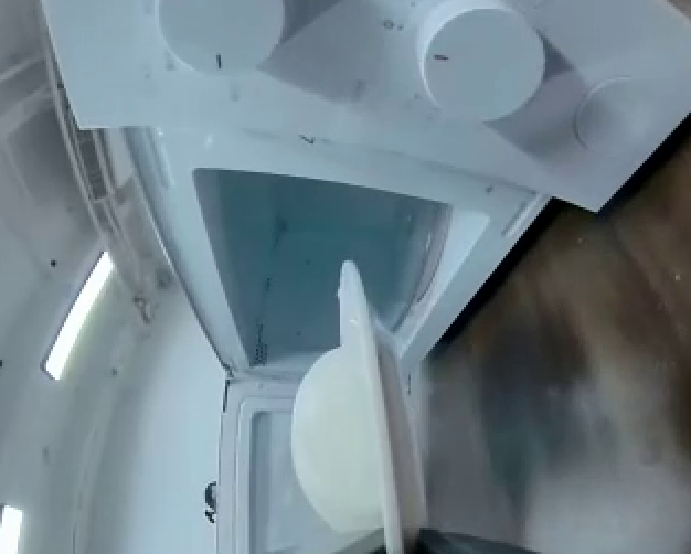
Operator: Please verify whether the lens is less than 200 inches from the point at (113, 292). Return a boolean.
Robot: True
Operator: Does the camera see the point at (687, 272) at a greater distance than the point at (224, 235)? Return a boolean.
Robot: False
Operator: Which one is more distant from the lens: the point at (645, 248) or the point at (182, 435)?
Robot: point at (182, 435)
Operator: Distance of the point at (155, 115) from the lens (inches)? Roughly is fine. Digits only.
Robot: 5
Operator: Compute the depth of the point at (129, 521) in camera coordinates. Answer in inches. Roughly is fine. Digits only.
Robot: 103
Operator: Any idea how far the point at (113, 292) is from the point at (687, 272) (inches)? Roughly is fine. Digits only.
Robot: 178
